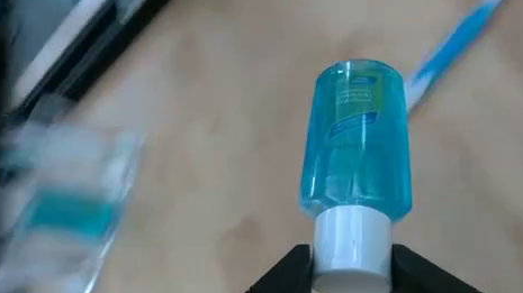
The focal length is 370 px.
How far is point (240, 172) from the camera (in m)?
0.286
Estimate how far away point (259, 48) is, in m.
0.306
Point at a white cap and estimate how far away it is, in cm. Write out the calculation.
Location: (353, 228)
Edge pixels: (314, 250), (390, 252)
Size in pixels = sqrt((390 - 314)^2 + (252 - 250)^2) = 76 px
True size ≈ 2.0 cm
Depth = focal length * true size / size in pixels = 370 * 2.0 / 76 = 9.7 cm
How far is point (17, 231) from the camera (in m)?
0.308
